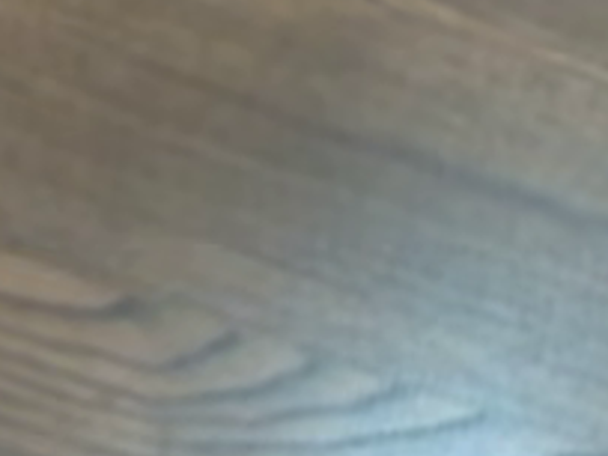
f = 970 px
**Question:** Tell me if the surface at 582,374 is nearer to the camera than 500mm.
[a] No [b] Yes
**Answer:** [b]

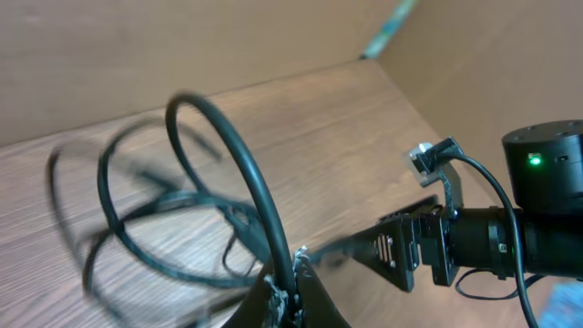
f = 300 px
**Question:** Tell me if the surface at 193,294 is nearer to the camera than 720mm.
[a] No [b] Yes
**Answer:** [b]

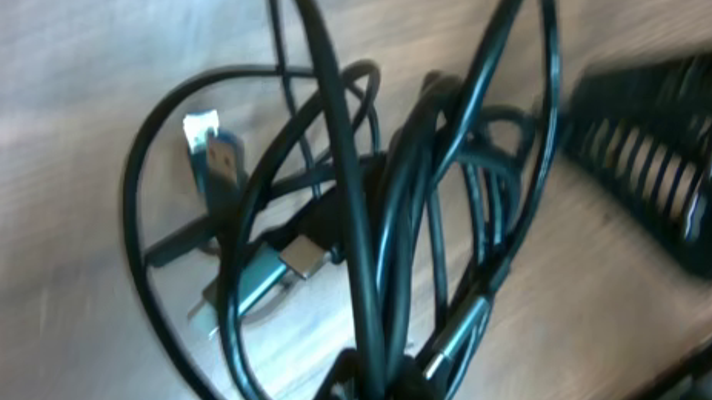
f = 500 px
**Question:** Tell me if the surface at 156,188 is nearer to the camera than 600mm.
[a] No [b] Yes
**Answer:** [b]

